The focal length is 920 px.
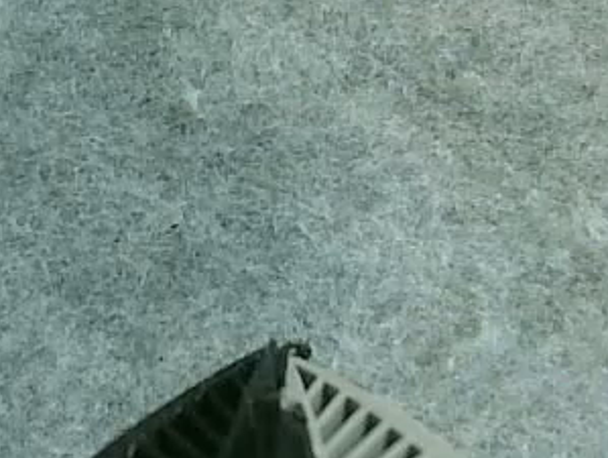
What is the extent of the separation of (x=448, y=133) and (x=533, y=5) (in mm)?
36

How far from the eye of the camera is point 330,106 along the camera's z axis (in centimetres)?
19.4

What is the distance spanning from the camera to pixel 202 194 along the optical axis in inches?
7.44

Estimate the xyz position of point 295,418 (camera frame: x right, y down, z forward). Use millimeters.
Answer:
(-1, 24, 118)

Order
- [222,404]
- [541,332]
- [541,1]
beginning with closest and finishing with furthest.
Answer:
[222,404]
[541,332]
[541,1]

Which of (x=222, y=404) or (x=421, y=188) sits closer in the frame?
(x=222, y=404)

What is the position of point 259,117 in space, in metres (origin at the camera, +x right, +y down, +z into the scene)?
(-0.009, -0.024, 0.194)

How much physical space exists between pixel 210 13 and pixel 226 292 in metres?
0.062

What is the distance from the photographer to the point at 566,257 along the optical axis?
186 millimetres

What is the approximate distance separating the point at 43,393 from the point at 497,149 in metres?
0.104

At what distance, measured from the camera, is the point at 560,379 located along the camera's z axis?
179mm

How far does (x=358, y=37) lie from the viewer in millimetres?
199

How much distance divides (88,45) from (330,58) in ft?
0.171

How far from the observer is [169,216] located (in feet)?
0.616

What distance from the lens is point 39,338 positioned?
0.181 metres

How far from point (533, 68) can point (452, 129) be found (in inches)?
0.90

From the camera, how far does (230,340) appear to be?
0.181 metres

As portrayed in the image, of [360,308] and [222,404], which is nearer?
[222,404]

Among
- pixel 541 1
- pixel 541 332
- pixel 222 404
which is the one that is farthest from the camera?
pixel 541 1

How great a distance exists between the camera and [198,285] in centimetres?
18.4

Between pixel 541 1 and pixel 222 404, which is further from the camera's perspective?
pixel 541 1

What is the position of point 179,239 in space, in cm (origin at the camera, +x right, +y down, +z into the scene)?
(-2.5, 0.2, 18.6)

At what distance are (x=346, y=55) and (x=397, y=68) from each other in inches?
0.44
